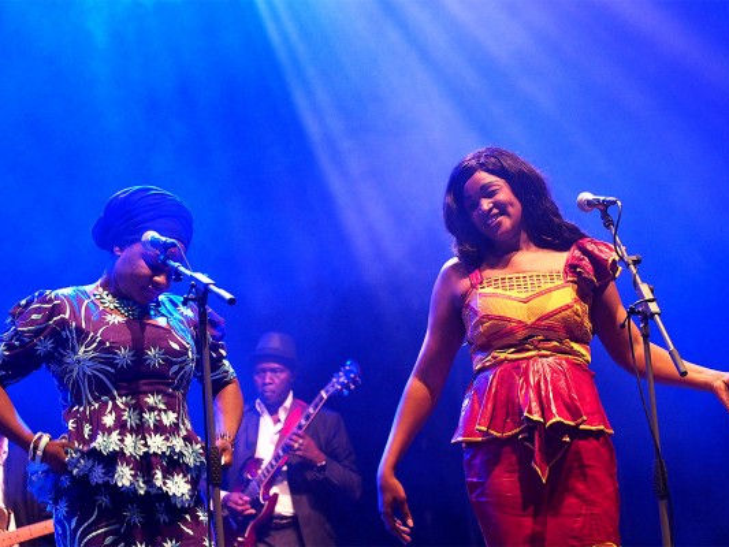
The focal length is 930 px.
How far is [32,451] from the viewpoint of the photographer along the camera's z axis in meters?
2.83

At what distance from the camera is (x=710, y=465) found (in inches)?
265

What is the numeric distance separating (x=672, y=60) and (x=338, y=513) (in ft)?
13.7

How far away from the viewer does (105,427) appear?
2875mm

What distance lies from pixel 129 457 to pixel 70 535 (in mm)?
293

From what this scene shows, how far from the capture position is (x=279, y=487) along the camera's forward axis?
645 cm

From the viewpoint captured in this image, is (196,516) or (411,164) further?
(411,164)

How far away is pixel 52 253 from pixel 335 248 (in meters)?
2.14

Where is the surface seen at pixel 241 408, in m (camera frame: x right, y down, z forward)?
(-0.45, 0.49, 3.38)

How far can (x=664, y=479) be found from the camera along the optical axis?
2606 mm

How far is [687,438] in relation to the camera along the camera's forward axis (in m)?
6.80

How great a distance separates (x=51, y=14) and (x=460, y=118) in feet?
10.4

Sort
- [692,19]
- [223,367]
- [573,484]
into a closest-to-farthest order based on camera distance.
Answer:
[573,484]
[223,367]
[692,19]

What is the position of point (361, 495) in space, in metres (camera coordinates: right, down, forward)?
(-0.02, 1.70, 7.09)

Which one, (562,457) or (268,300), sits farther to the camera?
(268,300)

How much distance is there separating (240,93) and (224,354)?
4.21m

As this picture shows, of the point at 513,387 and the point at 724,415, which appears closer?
the point at 513,387

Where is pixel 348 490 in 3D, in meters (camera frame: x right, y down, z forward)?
(-0.12, 1.52, 6.51)

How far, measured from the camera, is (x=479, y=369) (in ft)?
9.74

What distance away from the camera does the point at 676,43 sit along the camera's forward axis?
6733mm

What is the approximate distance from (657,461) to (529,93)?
15.9 feet

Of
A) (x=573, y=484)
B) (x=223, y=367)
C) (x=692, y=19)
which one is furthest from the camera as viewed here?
(x=692, y=19)

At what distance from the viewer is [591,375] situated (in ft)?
9.58
